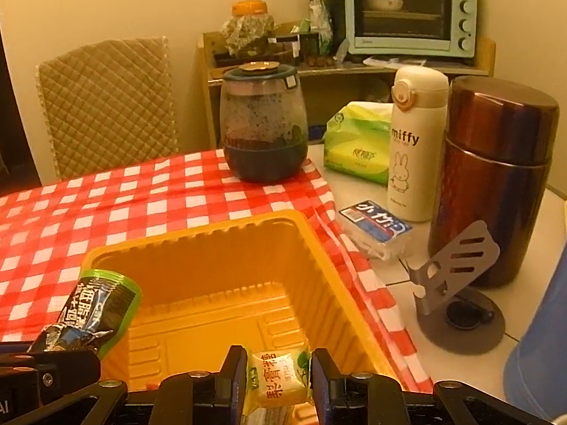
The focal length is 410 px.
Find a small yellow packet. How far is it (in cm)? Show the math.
Pixel: (278, 376)
Edge pixels: (274, 350), (278, 407)
Span in pixels = √((278 − 274)² + (407 − 350)²) = 57 px
Physical span ≈ 2.0 cm
Depth = focal length × physical span / span in pixels = 410 × 2.0 / 57 = 14.4 cm
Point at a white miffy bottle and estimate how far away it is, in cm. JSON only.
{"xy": [419, 93], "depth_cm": 38.2}
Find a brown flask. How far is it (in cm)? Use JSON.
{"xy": [500, 134], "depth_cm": 29.5}
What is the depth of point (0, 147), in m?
2.653
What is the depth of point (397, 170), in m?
0.453
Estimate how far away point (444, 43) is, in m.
1.054
